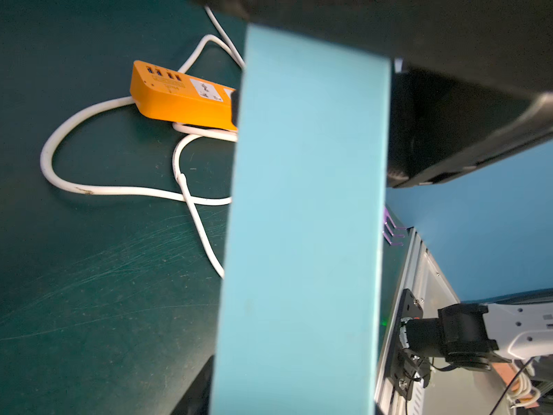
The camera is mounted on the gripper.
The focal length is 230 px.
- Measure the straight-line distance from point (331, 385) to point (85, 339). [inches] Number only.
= 8.3
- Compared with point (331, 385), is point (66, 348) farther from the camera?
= Yes
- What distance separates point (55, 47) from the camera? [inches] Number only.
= 9.4
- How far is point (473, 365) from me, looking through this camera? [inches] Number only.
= 13.3
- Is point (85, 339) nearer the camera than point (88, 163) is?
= Yes
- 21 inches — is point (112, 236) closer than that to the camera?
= Yes
